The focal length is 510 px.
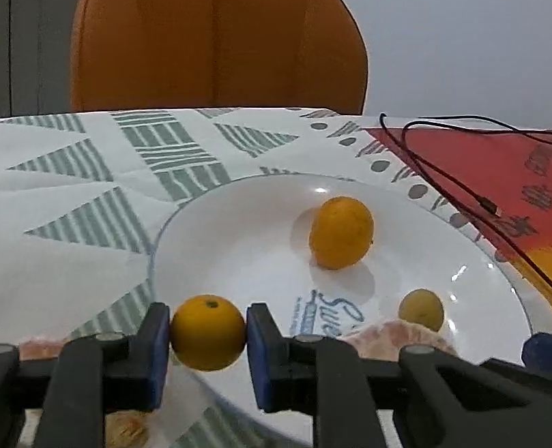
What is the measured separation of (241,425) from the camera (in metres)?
0.212

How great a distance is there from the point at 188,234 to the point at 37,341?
3.88 inches

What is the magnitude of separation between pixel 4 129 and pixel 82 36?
20.9cm

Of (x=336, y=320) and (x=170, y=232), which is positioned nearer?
(x=170, y=232)

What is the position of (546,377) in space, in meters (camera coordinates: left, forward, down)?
(-0.093, 0.149, 0.052)

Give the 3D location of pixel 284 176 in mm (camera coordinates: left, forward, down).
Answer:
(-5, 325, -30)

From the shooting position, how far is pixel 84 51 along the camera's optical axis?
0.534m

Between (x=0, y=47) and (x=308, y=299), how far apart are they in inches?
58.78

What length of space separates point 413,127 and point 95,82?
1.243 feet

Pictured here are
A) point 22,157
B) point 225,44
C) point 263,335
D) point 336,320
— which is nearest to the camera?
point 263,335

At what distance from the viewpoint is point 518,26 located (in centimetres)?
83.7

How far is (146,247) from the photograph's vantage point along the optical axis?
294mm

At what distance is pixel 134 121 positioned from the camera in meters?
0.433

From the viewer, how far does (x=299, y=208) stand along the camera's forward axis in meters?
0.323

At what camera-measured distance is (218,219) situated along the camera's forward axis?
0.288m

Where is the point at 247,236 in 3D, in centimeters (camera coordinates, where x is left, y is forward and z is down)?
(1.7, 30.0, 0.7)

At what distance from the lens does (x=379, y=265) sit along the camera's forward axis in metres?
0.319

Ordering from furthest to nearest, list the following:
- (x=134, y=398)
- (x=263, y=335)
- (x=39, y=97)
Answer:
(x=39, y=97)
(x=263, y=335)
(x=134, y=398)

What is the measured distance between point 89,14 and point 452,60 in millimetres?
767

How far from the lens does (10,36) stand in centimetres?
134.5

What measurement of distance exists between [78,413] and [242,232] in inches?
9.04

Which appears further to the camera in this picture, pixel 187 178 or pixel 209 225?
pixel 187 178

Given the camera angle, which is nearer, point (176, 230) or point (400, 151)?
point (176, 230)
